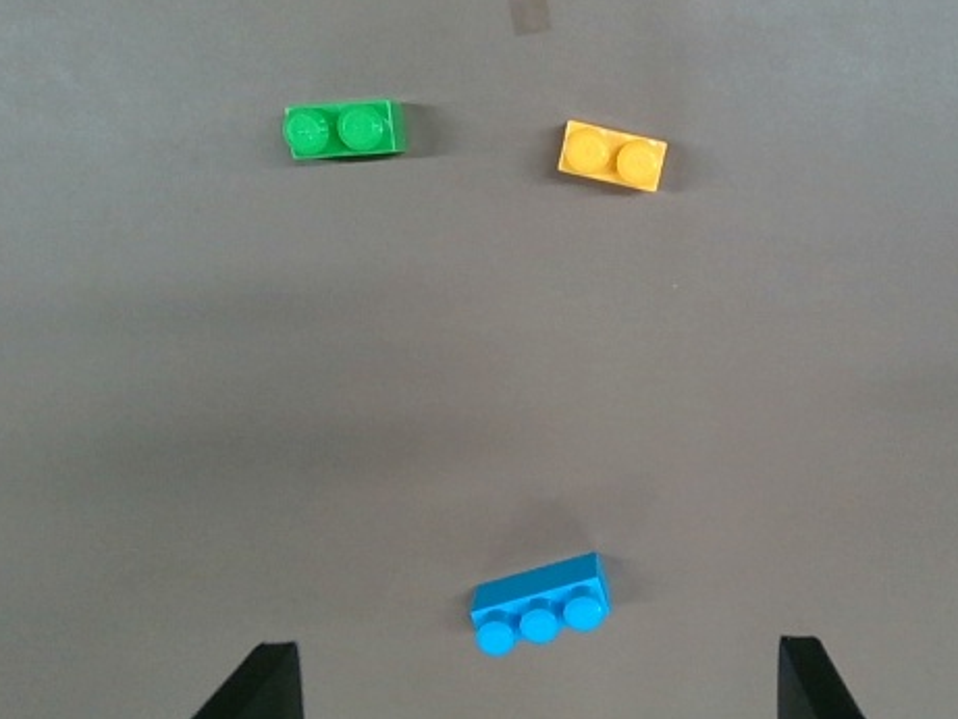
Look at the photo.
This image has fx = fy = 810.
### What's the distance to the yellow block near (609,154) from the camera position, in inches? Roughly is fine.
~19 inches

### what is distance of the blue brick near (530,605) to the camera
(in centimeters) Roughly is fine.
~56 centimeters

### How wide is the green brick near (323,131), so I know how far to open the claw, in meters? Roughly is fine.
~0.03 meters

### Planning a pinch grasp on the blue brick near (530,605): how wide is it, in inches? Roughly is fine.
~2 inches

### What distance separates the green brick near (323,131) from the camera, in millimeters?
~469 millimeters

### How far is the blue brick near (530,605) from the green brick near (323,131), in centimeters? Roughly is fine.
~34 centimeters

